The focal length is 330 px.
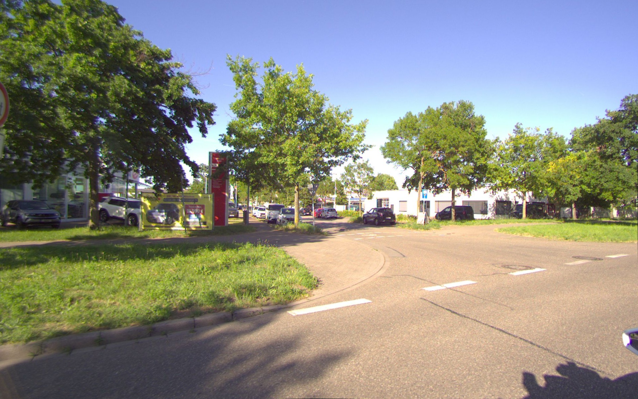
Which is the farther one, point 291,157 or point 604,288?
point 291,157

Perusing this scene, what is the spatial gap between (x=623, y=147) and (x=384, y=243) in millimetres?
21350

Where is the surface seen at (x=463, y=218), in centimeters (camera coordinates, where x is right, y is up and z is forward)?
(1212, -141, 2794)

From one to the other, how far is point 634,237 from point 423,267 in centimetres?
1534

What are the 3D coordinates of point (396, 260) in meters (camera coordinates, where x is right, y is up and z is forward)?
(2.23, -1.66, 9.72)

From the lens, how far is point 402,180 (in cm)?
3051

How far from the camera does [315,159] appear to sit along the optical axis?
2045cm

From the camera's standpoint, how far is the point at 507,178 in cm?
3334

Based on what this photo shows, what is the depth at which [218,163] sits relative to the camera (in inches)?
881

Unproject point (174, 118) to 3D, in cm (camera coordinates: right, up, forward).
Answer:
(-697, 379, 1556)

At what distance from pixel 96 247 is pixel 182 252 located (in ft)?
10.0

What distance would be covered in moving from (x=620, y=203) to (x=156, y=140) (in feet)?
230

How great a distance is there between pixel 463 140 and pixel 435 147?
14.4ft

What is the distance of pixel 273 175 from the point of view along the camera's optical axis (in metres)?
20.4

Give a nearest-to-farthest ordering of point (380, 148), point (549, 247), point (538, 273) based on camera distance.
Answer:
point (538, 273), point (549, 247), point (380, 148)

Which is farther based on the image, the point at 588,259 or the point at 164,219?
the point at 164,219

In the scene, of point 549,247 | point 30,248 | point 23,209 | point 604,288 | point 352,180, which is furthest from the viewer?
point 352,180

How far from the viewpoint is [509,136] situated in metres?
34.1

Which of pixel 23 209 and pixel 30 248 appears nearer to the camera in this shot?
pixel 30 248

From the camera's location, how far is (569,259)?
9614 millimetres

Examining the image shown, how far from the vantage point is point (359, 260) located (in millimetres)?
9541

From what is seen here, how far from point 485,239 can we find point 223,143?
55.1 feet

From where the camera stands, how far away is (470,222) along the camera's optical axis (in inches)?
1023
